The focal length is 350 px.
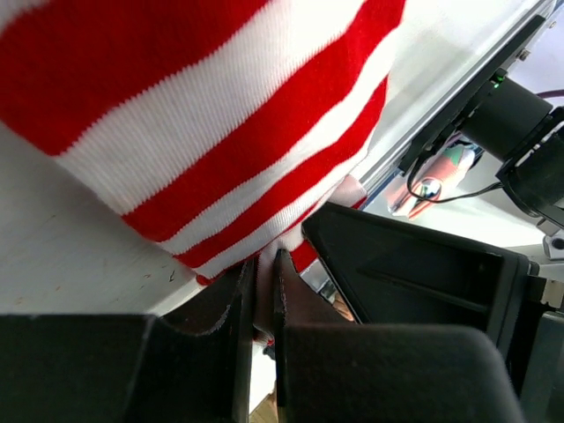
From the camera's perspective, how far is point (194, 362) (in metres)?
0.049

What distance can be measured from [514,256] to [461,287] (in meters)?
0.022

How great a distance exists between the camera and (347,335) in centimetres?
3.3

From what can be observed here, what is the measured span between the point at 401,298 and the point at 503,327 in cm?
3.7

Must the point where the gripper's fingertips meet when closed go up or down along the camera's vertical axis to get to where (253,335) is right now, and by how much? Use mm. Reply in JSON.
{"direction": "down", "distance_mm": 27}

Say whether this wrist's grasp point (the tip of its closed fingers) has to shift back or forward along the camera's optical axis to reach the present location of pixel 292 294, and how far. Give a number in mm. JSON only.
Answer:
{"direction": "back", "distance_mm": 57}

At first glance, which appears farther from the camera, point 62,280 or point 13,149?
point 62,280

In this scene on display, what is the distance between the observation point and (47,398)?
30 millimetres

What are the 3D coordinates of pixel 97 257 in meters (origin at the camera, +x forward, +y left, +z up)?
(0.076, 0.041, -0.010)

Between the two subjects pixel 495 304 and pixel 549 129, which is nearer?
pixel 495 304

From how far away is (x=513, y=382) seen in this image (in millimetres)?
126

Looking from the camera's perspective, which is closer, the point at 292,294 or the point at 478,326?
the point at 292,294

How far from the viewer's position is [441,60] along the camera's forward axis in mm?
188

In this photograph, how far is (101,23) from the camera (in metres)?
0.041

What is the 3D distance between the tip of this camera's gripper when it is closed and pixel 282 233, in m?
0.032

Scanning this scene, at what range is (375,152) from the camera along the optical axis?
0.224 m

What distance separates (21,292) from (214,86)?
0.054 meters

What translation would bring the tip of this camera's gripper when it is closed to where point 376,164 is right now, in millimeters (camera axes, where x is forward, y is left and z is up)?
(108, -78, 55)

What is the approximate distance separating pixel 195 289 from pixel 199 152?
8.8 cm

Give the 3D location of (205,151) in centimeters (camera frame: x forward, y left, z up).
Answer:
(6.8, 1.5, 1.2)

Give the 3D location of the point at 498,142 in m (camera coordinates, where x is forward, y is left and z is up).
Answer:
(0.320, -0.204, 0.067)

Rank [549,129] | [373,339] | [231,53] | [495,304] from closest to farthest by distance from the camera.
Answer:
1. [373,339]
2. [231,53]
3. [495,304]
4. [549,129]

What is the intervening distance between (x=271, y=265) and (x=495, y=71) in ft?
1.008

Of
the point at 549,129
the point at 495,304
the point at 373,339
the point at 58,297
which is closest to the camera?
the point at 373,339

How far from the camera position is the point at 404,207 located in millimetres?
807

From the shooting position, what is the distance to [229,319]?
0.075 metres

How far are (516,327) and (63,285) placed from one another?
0.149m
